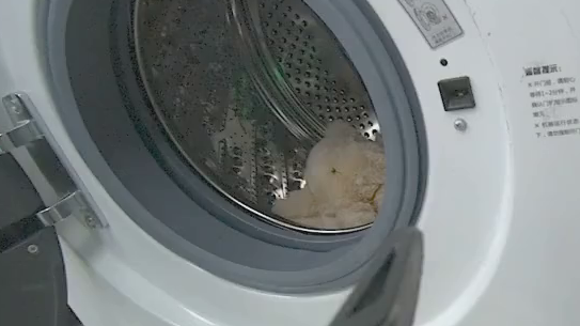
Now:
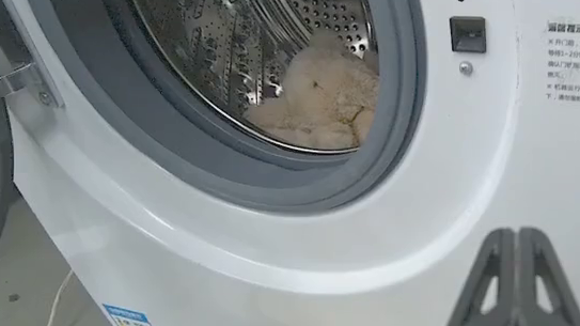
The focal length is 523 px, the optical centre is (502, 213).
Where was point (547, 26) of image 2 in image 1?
[523, 71]
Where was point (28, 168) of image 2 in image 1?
[80, 289]
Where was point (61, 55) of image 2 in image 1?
[102, 180]
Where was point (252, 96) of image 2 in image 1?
[279, 193]
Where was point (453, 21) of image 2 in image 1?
[441, 85]
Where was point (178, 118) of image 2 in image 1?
[212, 221]
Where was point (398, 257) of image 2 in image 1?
[429, 317]
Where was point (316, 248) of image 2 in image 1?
hidden
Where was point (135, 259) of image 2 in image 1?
out of view
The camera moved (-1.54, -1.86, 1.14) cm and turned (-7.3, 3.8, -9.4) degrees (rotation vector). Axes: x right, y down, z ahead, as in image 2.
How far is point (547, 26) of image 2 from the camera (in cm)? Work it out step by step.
Same point in image 1: (523, 71)
Lens distortion: small
Without the rotation = (523, 71) rotated by (7.3, -3.8, 9.4) degrees = (518, 0)
Shift in x = 518 - 547 = -29 px
Pixels from centre = 518 - 502 = 16 px
Depth = (focal length * move right - pixels from centre * move ahead) / shift = (523 * (-1.54) - 16 * 1.14) / (-29) = (-805.42 - 18.24) / (-29) = -823.66 / (-29) = 28.4 cm
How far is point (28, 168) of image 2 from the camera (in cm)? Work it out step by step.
Same point in image 1: (80, 289)
Lens distortion: too large to triangulate
Depth ≈ 50.7 cm
